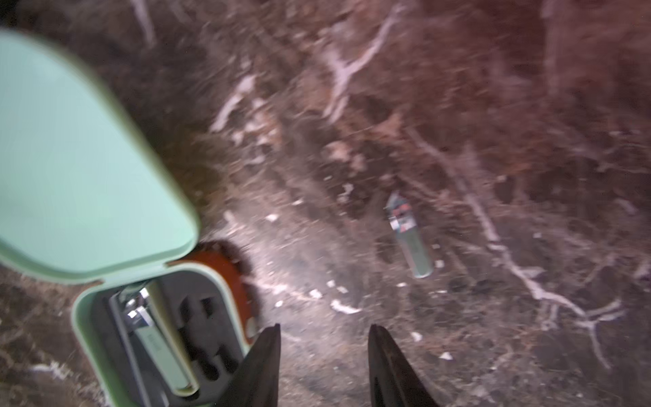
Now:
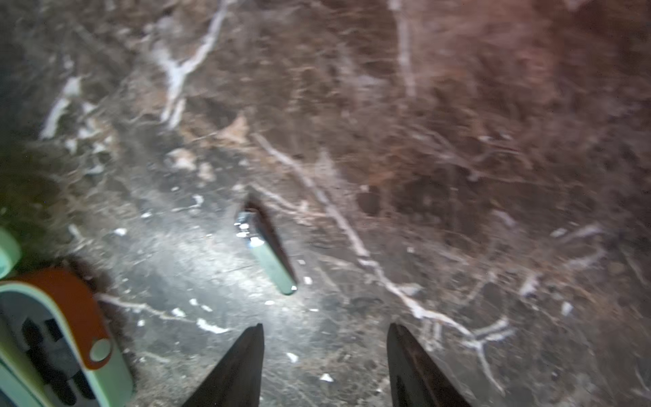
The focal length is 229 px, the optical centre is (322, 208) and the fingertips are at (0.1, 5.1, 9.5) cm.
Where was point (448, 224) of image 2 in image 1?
[574, 211]
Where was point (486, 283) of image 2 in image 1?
[603, 266]
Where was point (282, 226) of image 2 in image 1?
[422, 213]
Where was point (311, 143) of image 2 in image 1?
[457, 137]
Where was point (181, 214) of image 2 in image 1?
[330, 201]
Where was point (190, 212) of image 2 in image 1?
[339, 199]
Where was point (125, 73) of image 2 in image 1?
[296, 73]
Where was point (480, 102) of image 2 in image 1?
[615, 100]
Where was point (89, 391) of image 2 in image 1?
[232, 367]
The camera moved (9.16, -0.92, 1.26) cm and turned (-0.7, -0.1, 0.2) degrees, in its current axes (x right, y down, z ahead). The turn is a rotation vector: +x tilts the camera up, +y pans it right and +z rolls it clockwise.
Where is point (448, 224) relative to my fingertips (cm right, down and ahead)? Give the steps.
Same point in image 1: (574, 211)
Lens distortion: small
With the camera's turn undone = (574, 211) rotated by (0.7, 0.1, -0.2) degrees = (575, 207)
Disparity in x = 575 - 448 = 127 px
Pixels from centre = 575 - 322 = 253 px
Depth = (focal length * move right - pixels from centre * move ahead) / disparity = (229 * 9.16 - 253 * 1.26) / 127 = (2097.64 - 318.78) / 127 = 1778.86 / 127 = 14.0 cm
Right of the camera = (x - centre x) * depth / focal length = (448 - 322) * 14.0 / 229 = 7.7 cm
Down from the camera = (y - centre y) * depth / focal length = (224 - 208) * 14.0 / 229 = 1.0 cm
Offset = (right, down, depth) - fingertips = (7.7, 1.0, 14.0) - (0.1, 5.1, 9.5) = (7.6, -4.1, 4.5) cm
Between the fingers? no
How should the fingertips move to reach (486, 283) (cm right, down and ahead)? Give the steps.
Same point in image 1: (603, 266)
Lens distortion: small
With the camera's turn undone = (603, 266) rotated by (0.7, 0.1, -0.2) degrees = (603, 262)
Disparity in x = 603 - 486 = 117 px
Pixels from centre = 603 - 322 = 281 px
Depth = (focal length * move right - pixels from centre * move ahead) / disparity = (229 * 9.16 - 281 * 1.26) / 117 = (2097.64 - 354.06) / 117 = 1743.58 / 117 = 14.9 cm
Right of the camera: about 10.7 cm
Down from the camera: about 4.6 cm
Offset = (right, down, depth) - fingertips = (10.7, 4.6, 14.9) - (0.1, 5.1, 9.5) = (10.6, -0.5, 5.4) cm
Between the fingers? no
